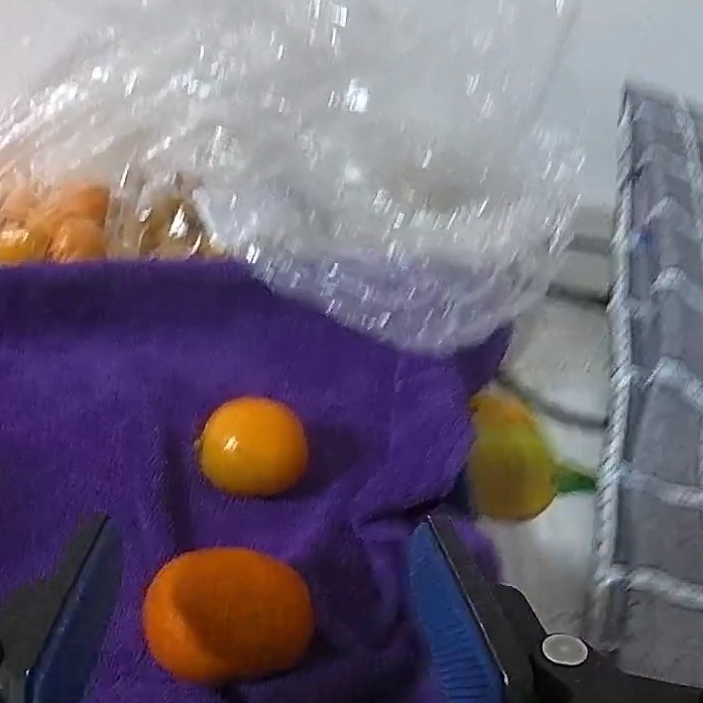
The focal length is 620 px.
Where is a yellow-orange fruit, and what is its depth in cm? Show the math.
Location: (255, 445)
Edge pixels: (196, 447), (308, 447)
Span in pixels = 308 - 196 = 112 px
Real span ≈ 3.5 cm
Distance = focal length * real span / span in pixels = 620 * 3.5 / 112 = 19.4 cm
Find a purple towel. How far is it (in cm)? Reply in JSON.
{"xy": [13, 369], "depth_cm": 26.8}
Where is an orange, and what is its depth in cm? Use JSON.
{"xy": [230, 616], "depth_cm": 13.4}
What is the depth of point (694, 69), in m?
0.325
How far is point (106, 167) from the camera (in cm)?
35.6
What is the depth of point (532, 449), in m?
0.221
